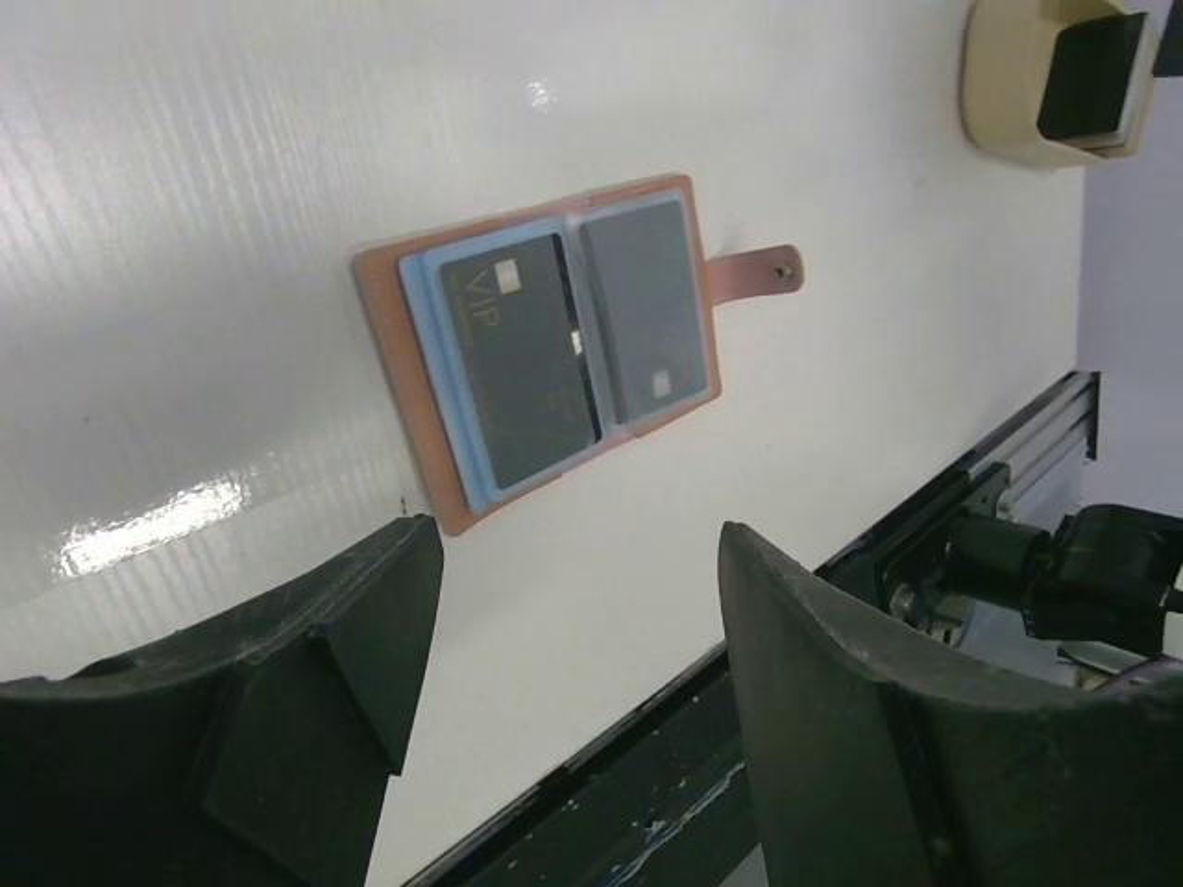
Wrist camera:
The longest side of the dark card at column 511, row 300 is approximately 8.4 cm.
